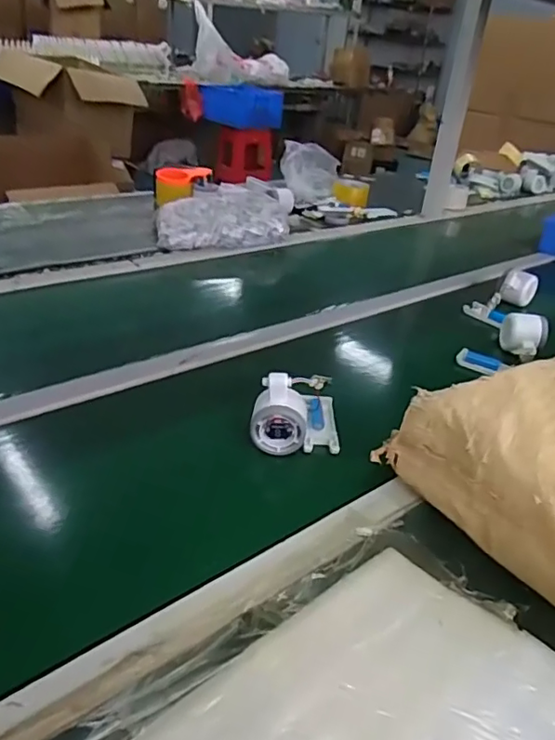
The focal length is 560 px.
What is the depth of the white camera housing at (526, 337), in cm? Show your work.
Endpoints: (498, 337), (548, 337)
Actual size ≈ 7.4 cm
Size in the image = 548 - 498 = 50 px
Distance from the camera = focal length × actual size / size in the image = 560 × 7.4 / 50 = 82.9 cm
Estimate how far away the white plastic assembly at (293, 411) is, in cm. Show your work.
Endpoints: (249, 421), (335, 421)
Actual size ≈ 9.5 cm
Size in the image = 335 - 249 = 86 px
Distance from the camera = focal length × actual size / size in the image = 560 × 9.5 / 86 = 61.9 cm
